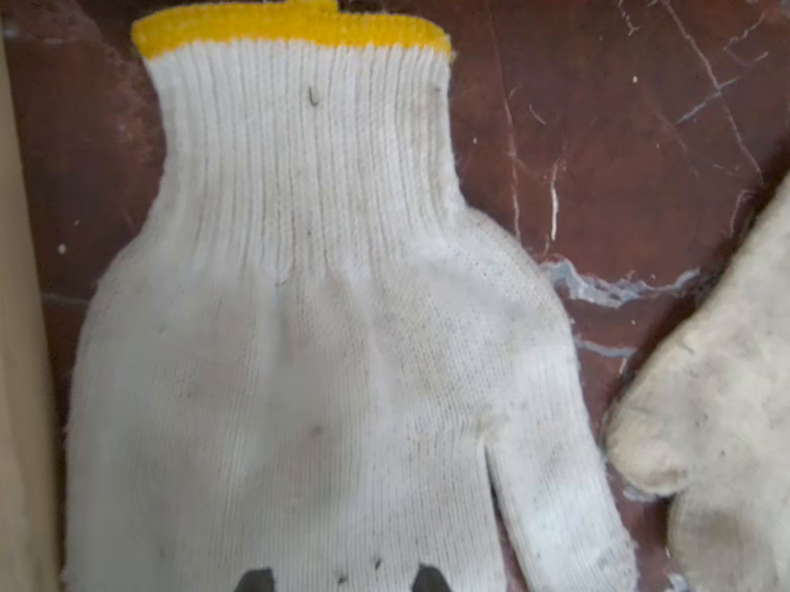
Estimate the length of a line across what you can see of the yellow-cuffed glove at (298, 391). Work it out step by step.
Real span: about 13.2 cm
Edges: (77, 356), (593, 438)
Span in pixels = sqrt((593 - 77)^2 + (438 - 356)^2) = 522 px
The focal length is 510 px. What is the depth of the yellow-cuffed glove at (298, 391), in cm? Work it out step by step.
Depth = focal length * real span / span in pixels = 510 * 13.2 / 522 = 12.9 cm
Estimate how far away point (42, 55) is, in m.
0.116
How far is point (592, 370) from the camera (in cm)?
14.6
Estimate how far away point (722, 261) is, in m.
0.158
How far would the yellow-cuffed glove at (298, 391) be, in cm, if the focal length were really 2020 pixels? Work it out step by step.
Depth = focal length * real span / span in pixels = 2020 * 13.2 / 522 = 51.1 cm
